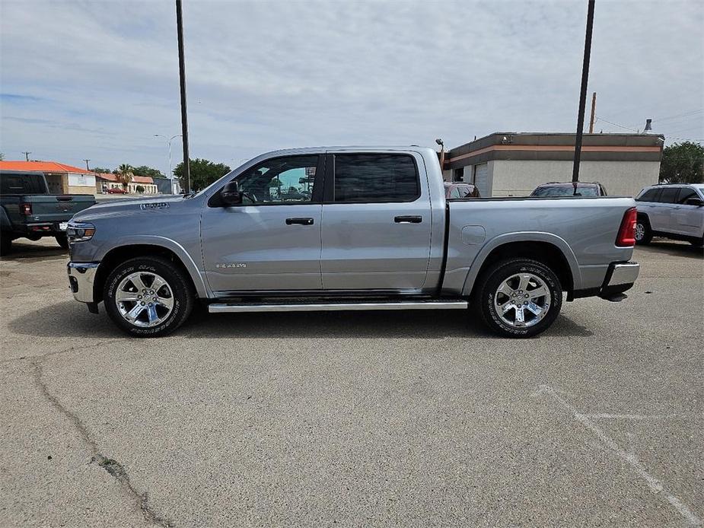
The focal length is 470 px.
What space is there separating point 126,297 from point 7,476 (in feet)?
7.74

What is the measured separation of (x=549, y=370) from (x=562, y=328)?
4.55ft

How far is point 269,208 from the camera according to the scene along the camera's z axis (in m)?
4.71

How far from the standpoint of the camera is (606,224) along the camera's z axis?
15.5ft

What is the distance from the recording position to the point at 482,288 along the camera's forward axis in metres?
4.77

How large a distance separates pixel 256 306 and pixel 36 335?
7.87 ft

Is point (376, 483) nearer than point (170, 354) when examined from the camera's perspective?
Yes

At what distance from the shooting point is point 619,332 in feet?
16.7

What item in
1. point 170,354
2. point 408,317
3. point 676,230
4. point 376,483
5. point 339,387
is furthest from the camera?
point 676,230

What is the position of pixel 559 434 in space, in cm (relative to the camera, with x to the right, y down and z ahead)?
(133, 109, 302)

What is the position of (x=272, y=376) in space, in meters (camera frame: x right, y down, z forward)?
(-0.66, 0.93, 3.88)

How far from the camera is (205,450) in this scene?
2838 millimetres

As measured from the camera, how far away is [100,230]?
4.67 m

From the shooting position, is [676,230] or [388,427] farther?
[676,230]

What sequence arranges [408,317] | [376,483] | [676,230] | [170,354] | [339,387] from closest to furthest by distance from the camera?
[376,483] → [339,387] → [170,354] → [408,317] → [676,230]

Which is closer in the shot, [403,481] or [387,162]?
[403,481]

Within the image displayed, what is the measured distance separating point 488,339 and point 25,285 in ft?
23.1

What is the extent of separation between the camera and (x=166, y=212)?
15.4 feet

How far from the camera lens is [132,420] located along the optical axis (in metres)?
3.17

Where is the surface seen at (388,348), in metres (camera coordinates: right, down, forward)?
(0.36, 0.82, 4.57)

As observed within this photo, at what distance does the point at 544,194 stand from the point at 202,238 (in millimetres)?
11989

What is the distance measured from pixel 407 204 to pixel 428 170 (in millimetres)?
433

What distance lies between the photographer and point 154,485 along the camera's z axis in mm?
2510
